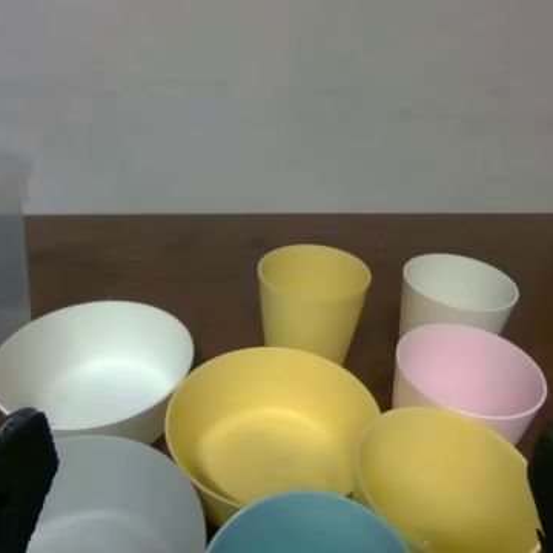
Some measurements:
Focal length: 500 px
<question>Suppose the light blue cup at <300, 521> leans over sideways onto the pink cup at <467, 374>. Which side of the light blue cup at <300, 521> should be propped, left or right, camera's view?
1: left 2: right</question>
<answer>2: right</answer>
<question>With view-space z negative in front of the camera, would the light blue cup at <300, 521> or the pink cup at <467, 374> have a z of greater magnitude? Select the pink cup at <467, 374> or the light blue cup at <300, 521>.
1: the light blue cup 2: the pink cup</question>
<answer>2: the pink cup</answer>
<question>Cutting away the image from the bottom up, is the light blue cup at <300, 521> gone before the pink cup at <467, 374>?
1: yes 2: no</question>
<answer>1: yes</answer>
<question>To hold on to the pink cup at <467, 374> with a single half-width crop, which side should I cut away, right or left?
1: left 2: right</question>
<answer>1: left</answer>
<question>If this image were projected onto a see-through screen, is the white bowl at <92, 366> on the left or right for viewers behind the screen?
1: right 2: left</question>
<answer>1: right</answer>
